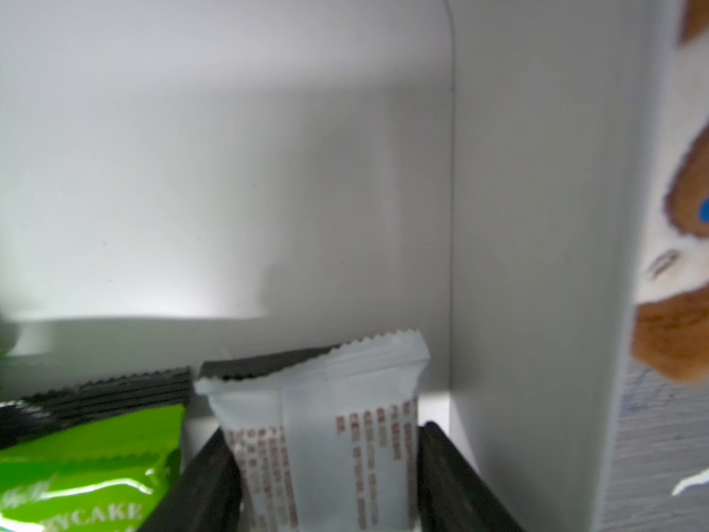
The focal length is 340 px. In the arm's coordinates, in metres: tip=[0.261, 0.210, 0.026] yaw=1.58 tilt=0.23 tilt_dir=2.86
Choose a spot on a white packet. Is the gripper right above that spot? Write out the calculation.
White packet: pixel (338, 469)
Where the gripper would land: (341, 436)
Offset right in the image ≈ -0.002 m
Offset up in the image ≈ 0.007 m, after correcting for the viewing angle (in raw pixels, the point is below the landing spot)
Image right, in the arm's axes = (cos(yaw), sin(yaw)) = (cos(1.58), sin(1.58)) = (-0.009, 1.000)
Image up, in the arm's axes = (-sin(yaw), cos(yaw)) = (-1.000, -0.009)
Move = offset right × image right + offset up × image up = -0.002 × (-0.009, 1.000) + 0.007 × (-1.000, -0.009) = (-0.007, -0.002) m
Goal = tip + move = (0.261, 0.210) + (-0.007, -0.002) = (0.254, 0.208) m
Length of the move = √((-0.007)² + (-0.002)²) = 0.007 m
Lined up (within 0.02 m)? 0.007 < 0.02, so yes
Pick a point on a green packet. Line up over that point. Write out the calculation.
Green packet: pixel (75, 485)
Where the gripper would land: (341, 436)
Offset right in the image ≈ -0.061 m
Offset up in the image ≈ 0.004 m
Image right, in the arm's axes = (cos(yaw), sin(yaw)) = (cos(1.58), sin(1.58)) = (-0.009, 1.000)
Image up, in the arm's axes = (-sin(yaw), cos(yaw)) = (-1.000, -0.009)
Move = offset right × image right + offset up × image up = -0.061 × (-0.009, 1.000) + 0.004 × (-1.000, -0.009) = (-0.003, -0.061) m
Goal = tip + move = (0.261, 0.210) + (-0.003, -0.061) = (0.258, 0.149) m
Length of the move = √((-0.003)² + (-0.061)²) = 0.061 m
Lined up before the move (within 0.02 m)? 0.061 ≥ 0.02, so no
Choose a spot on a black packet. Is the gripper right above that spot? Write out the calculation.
Black packet: pixel (31, 416)
Where the gripper would land: (341, 436)
Offset right in the image ≈ -0.084 m
Offset up in the image ≈ 0.007 m
Image right, in the arm's axes = (cos(yaw), sin(yaw)) = (cos(1.58), sin(1.58)) = (-0.009, 1.000)
Image up, in the arm's axes = (-sin(yaw), cos(yaw)) = (-1.000, -0.009)
Move = offset right × image right + offset up × image up = -0.084 × (-0.009, 1.000) + 0.007 × (-1.000, -0.009) = (-0.006, -0.084) m
Goal = tip + move = (0.261, 0.210) + (-0.006, -0.084) = (0.255, 0.126) m
Length of the move = √((-0.006)² + (-0.084)²) = 0.084 m
Lined up (within 0.02 m)? 0.084 ≥ 0.02, so no
